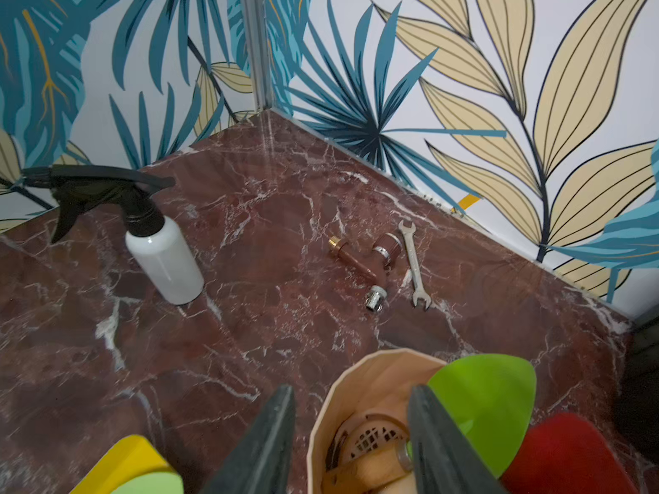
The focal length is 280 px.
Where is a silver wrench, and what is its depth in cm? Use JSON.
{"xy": [404, 228], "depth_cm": 46.6}
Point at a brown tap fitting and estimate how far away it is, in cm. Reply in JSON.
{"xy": [370, 264], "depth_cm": 39.7}
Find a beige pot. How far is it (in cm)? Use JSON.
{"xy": [370, 390], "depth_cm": 27.3}
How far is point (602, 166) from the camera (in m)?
0.37
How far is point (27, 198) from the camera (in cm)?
44.3
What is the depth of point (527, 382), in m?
0.17
